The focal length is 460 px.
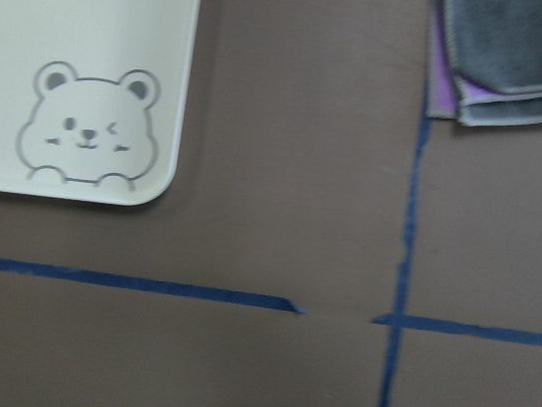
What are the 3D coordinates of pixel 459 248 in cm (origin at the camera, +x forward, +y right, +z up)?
(36.8, 15.0, -3.6)

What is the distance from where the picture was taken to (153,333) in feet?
1.217

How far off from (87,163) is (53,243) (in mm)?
70

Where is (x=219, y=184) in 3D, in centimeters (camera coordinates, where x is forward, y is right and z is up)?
(37.5, -4.2, 1.5)

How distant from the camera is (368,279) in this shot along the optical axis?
0.369 m

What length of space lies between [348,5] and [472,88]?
0.121 meters

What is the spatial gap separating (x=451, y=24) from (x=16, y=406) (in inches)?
17.98

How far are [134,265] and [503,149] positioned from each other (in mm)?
310

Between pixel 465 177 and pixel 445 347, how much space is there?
0.443 feet

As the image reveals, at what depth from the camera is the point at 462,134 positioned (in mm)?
372

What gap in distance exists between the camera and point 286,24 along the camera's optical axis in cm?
38.0

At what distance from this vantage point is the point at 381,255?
369 millimetres

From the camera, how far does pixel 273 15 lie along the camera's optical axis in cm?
38.0

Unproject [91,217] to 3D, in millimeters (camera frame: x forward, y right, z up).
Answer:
(376, -144, -11)

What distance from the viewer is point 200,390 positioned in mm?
368

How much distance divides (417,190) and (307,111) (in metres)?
0.109

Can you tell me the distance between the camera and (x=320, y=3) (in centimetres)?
38.0

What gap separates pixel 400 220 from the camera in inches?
14.58
